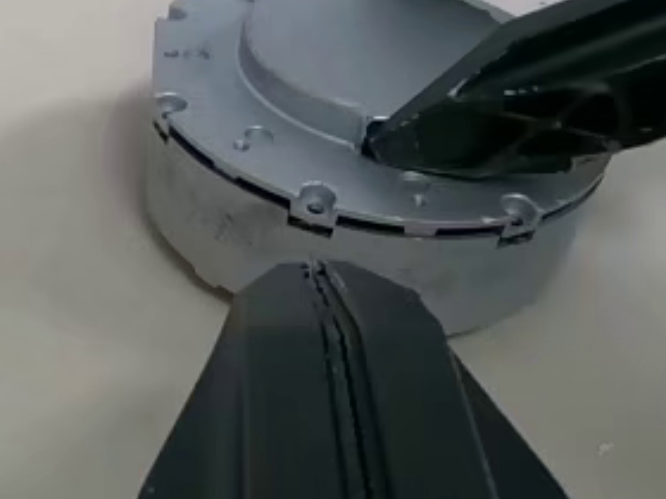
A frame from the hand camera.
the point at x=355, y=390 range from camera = 3 inches.
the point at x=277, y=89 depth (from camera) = 7 inches.
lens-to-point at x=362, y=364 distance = 3 inches.
